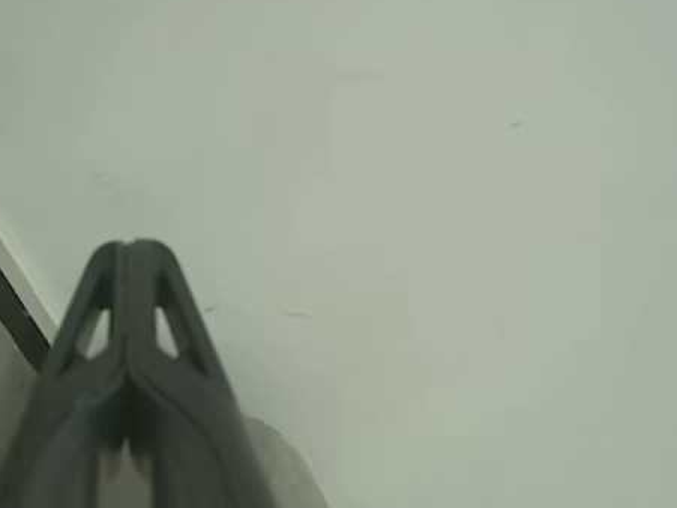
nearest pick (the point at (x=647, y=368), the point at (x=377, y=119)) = point at (x=377, y=119)
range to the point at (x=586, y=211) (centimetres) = 77.6
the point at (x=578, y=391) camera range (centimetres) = 92.7
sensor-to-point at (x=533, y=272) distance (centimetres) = 81.8
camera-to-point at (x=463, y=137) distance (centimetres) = 71.3
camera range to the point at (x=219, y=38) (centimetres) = 62.3
